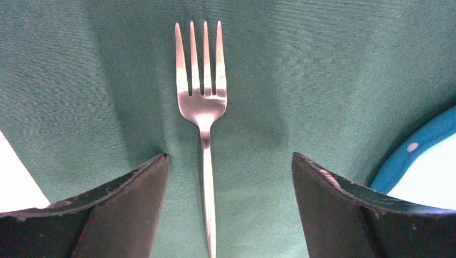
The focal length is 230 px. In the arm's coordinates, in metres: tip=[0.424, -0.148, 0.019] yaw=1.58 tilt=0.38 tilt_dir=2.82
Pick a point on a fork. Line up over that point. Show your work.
Fork: pixel (201, 106)
Going straight down, the gripper lands at: (227, 153)
Gap right in the picture ≈ -0.014 m
Gap up in the picture ≈ 0.037 m
Picture right, in the arm's axes = (cos(yaw), sin(yaw)) = (cos(1.58), sin(1.58)) = (-0.009, 1.000)
Picture up, in the arm's axes = (-sin(yaw), cos(yaw)) = (-1.000, -0.009)
Move = gap right × picture right + gap up × picture up = -0.014 × (-0.009, 1.000) + 0.037 × (-1.000, -0.009) = (-0.037, -0.014) m
New position = tip + move = (0.424, -0.148) + (-0.037, -0.014) = (0.387, -0.162) m
Length of the move = √((-0.037)² + (-0.014)²) = 0.040 m
Lined up before moving (within 0.02 m)? 0.040 ≥ 0.02, so no
